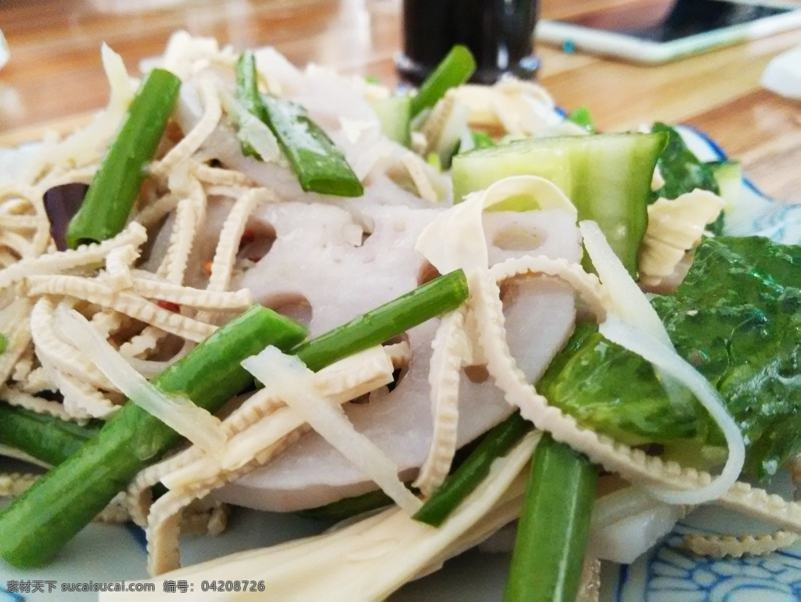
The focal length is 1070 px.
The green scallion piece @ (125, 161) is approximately 0.7 centimetres in width.
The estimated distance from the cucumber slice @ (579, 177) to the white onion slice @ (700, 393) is 4.8 centimetres.
